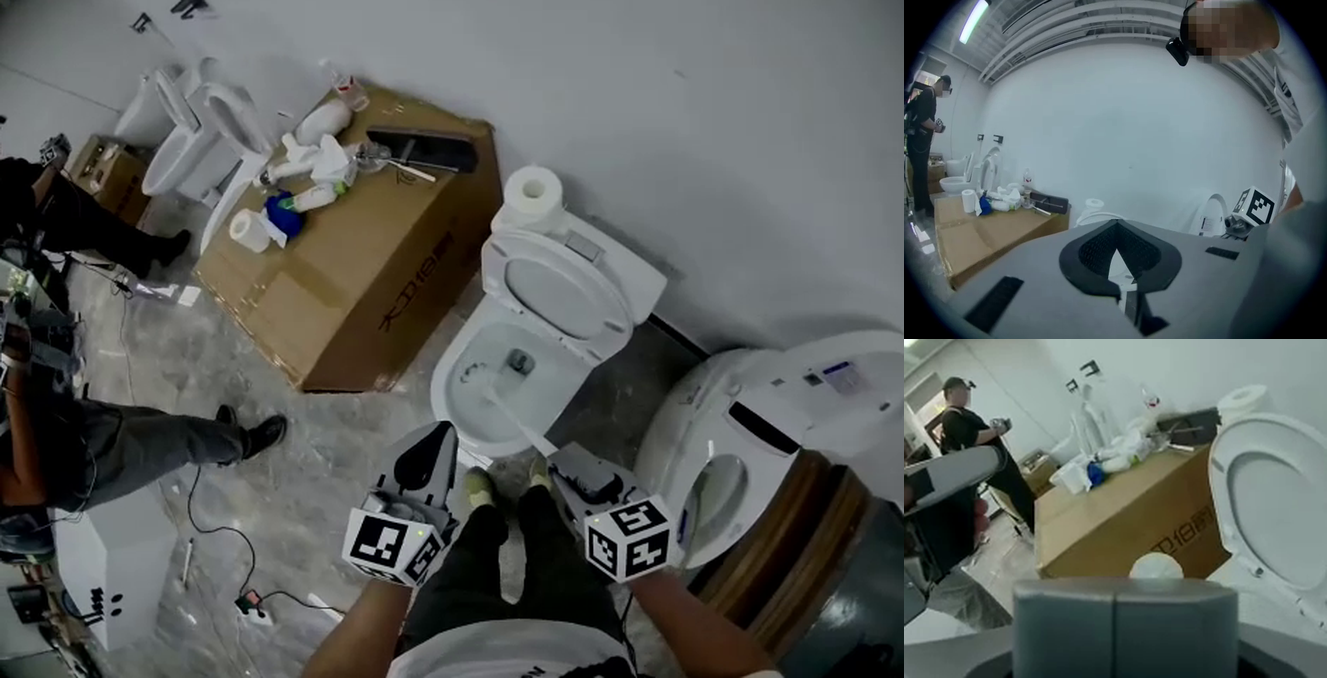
Relative to the camera, the lid located at column 1281, row 515 sits at a depth of 35.9cm.
From the camera's viewpoint, the closer of the spot at pixel column 946, row 463 and the spot at pixel column 950, row 376 is the spot at pixel column 946, row 463.
The lid located at column 1281, row 515 lies at a distance from the spot at pixel column 1108, row 406 of about 104.6cm.
